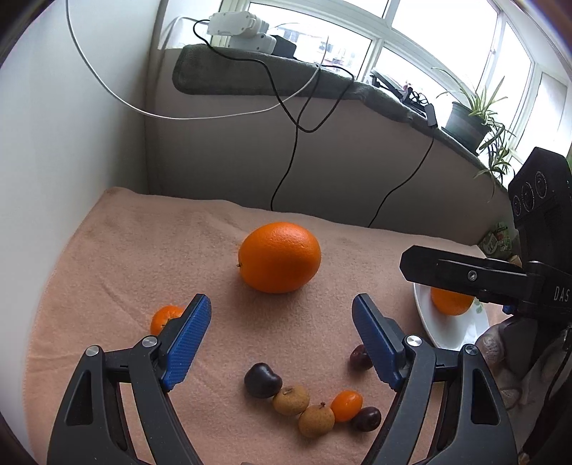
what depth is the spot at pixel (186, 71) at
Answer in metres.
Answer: approximately 0.241 m
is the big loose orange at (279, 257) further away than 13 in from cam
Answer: no
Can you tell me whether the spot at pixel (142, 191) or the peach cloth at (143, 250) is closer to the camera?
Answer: the peach cloth at (143, 250)
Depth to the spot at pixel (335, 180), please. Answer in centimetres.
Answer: approximately 40.5 cm
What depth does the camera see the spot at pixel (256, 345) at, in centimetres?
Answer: approximately 16.4 cm
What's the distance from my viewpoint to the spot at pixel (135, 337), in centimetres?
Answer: approximately 13.4 cm
